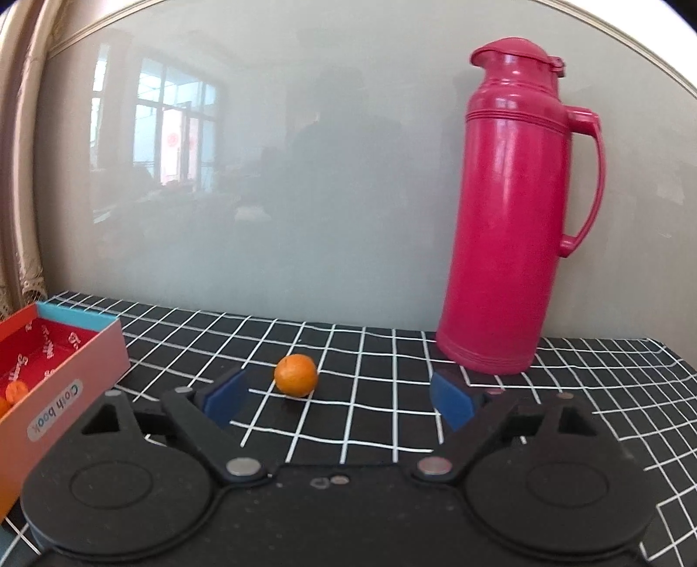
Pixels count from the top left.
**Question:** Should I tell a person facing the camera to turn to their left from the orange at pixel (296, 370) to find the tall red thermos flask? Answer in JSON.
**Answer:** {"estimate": "yes"}

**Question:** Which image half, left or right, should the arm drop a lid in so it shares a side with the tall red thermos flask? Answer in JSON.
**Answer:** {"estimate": "right"}

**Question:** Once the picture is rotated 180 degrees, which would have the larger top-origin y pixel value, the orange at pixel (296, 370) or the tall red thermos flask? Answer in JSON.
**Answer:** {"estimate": "the tall red thermos flask"}

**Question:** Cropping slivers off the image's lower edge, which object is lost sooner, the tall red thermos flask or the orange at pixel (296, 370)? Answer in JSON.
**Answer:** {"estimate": "the orange"}

